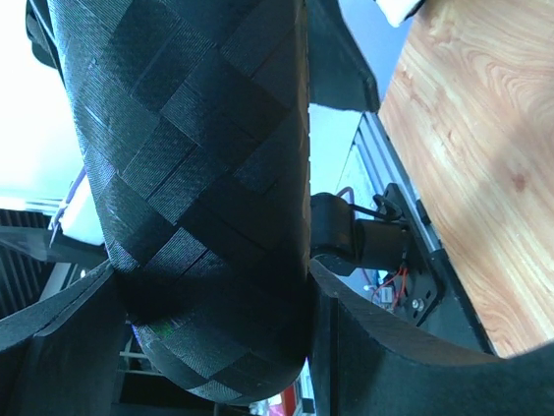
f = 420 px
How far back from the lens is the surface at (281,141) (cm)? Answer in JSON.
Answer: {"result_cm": 10.3}
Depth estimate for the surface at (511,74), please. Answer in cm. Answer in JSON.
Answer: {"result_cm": 40.3}
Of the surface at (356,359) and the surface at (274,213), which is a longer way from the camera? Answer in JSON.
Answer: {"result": "surface at (274,213)"}
